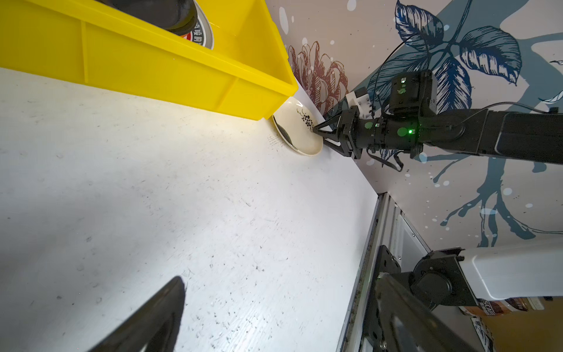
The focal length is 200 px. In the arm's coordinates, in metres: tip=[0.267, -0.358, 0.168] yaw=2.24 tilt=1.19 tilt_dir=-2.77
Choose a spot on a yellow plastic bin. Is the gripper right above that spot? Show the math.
Yellow plastic bin: pixel (73, 40)
Where the gripper would land: (184, 307)
Offset right in the picture ≈ -0.163 m
Offset up in the picture ≈ 0.179 m
Picture right, in the arm's axes = (cos(yaw), sin(yaw)) = (cos(2.24), sin(2.24)) = (-0.620, 0.784)
Picture up, in the arm's axes = (-sin(yaw), cos(yaw)) = (-0.784, -0.620)
Move = offset right × picture right + offset up × picture up = -0.163 × (-0.620, 0.784) + 0.179 × (-0.784, -0.620) = (-0.039, -0.239) m
New position = tip + move = (0.267, -0.358) + (-0.039, -0.239) = (0.228, -0.597) m
Length of the move = √((-0.039)² + (-0.239)²) = 0.242 m
Lined up (within 0.02 m)? 0.242 ≥ 0.02, so no
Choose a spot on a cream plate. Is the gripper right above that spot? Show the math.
Cream plate: pixel (294, 119)
Where the gripper would land: (184, 307)
Offset right in the picture ≈ 0.148 m
Offset up in the picture ≈ 0.351 m
Picture right, in the arm's axes = (cos(yaw), sin(yaw)) = (cos(2.24), sin(2.24)) = (-0.620, 0.784)
Picture up, in the arm's axes = (-sin(yaw), cos(yaw)) = (-0.784, -0.620)
Move = offset right × picture right + offset up × picture up = 0.148 × (-0.620, 0.784) + 0.351 × (-0.784, -0.620) = (-0.367, -0.102) m
New position = tip + move = (0.267, -0.358) + (-0.367, -0.102) = (-0.100, -0.460) m
Length of the move = √((-0.367)² + (-0.102)²) = 0.381 m
Lined up (within 0.02 m)? 0.381 ≥ 0.02, so no
